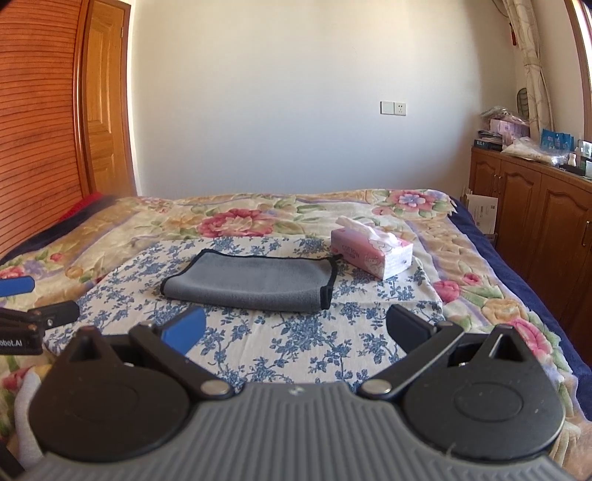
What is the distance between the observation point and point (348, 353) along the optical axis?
0.323 meters

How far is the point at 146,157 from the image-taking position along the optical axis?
71.98 inches

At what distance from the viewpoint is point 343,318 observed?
39.2 cm

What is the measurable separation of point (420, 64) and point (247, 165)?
1.365 meters

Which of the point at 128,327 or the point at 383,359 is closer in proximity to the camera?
the point at 383,359

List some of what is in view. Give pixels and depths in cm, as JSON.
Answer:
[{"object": "panelled door", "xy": [104, 104], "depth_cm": 138.2}]

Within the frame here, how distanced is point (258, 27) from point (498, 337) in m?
1.982

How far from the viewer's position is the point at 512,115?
1.117m

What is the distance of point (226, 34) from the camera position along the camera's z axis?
4.619 ft

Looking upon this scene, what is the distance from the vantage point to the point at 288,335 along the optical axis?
36.2 centimetres

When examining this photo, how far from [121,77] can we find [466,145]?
100.11 inches

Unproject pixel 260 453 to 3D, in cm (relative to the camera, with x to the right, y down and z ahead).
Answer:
(-0.7, 3.7, 3.7)

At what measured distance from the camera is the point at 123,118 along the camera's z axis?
160.6 centimetres

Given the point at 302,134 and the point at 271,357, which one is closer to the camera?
the point at 271,357

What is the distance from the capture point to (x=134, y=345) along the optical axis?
74mm

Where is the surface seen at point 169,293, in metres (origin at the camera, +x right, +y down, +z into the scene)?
(-0.223, 0.088, 0.432)

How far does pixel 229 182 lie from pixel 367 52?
129.3 cm
